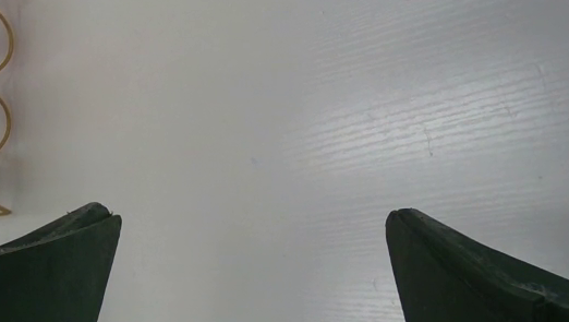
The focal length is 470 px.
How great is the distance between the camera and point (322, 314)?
353 millimetres

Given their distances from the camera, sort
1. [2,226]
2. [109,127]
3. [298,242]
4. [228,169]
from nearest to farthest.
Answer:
1. [298,242]
2. [228,169]
3. [109,127]
4. [2,226]

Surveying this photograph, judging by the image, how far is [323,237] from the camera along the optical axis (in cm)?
35.0

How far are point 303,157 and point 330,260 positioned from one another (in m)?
0.078

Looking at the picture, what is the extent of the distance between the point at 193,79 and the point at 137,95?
77 mm

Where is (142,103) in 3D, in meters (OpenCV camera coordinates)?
(-0.140, -0.057, 0.454)

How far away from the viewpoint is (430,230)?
11.9cm

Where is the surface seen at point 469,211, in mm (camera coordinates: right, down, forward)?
(113, 31, 295)

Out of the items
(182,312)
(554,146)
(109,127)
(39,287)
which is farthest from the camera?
(109,127)

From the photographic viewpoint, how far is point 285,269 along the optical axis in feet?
1.213

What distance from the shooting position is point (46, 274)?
0.098m

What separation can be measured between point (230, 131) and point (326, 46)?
10.8 cm

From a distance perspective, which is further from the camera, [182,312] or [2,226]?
[2,226]

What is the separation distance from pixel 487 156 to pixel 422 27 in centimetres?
9.1

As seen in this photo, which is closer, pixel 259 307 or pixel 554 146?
pixel 554 146

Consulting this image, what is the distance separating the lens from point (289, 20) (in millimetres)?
360

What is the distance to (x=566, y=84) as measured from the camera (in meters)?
0.265

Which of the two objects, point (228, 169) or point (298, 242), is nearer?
point (298, 242)

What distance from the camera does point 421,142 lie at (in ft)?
1.015

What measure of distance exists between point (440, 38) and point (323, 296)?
19.7 centimetres

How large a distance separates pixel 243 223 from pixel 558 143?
23.2cm

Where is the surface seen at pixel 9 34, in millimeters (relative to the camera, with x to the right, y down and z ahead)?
(-357, -164, 586)

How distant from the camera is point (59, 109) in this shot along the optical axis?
532 millimetres
